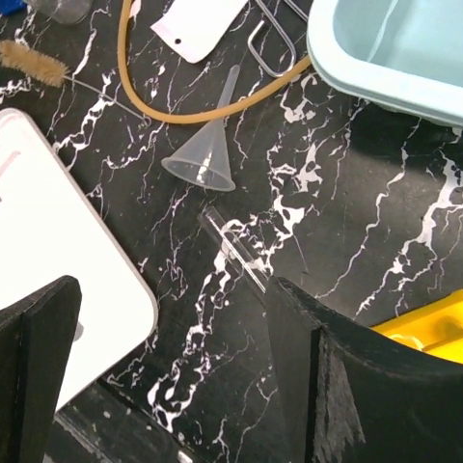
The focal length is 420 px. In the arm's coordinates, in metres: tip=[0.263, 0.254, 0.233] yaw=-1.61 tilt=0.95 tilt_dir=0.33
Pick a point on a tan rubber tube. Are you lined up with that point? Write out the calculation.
Tan rubber tube: at (234, 108)
Going straight down, the gripper lands at: (297, 252)
Offset right in the picture ~ -0.044 m
Offset up in the picture ~ 0.116 m
Picture right, in the arm's axes = (cos(yaw), sin(yaw)) = (cos(-1.61), sin(-1.61)) = (-0.039, -0.999)
Picture up, in the arm's axes = (-sin(yaw), cos(yaw)) = (0.999, -0.039)
Move = offset right * picture right + offset up * picture up = -0.044 * (-0.039, -0.999) + 0.116 * (0.999, -0.039) = (0.118, 0.039) m
Target = tip + move = (0.263, 0.254) + (0.118, 0.039) = (0.381, 0.293) m
Length of the move = sqrt(0.118**2 + 0.039**2) = 0.124 m
Lined up (within 0.02 m)? 0.124 >= 0.02, so no
